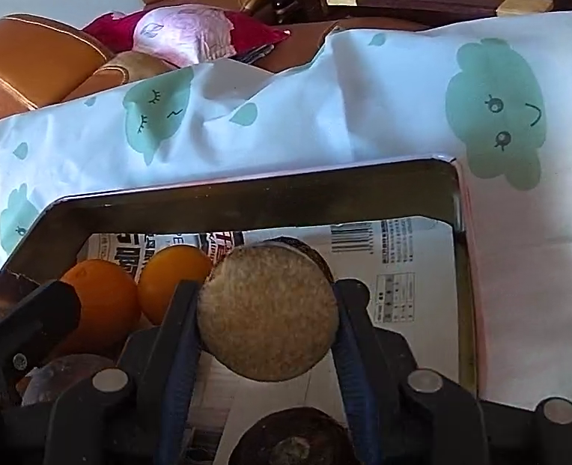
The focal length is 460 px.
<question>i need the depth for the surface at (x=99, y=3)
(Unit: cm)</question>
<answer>approximately 220.7 centimeters</answer>
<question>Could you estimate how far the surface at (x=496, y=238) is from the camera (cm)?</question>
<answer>approximately 17.8 centimeters</answer>
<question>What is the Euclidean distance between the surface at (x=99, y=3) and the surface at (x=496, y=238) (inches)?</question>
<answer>approximately 104.5 inches</answer>
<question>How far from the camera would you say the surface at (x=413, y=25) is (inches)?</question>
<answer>approximately 50.2 inches</answer>
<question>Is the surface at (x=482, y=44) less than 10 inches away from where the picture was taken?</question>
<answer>yes</answer>
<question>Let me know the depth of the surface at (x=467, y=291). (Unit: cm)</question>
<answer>approximately 16.4 centimeters</answer>
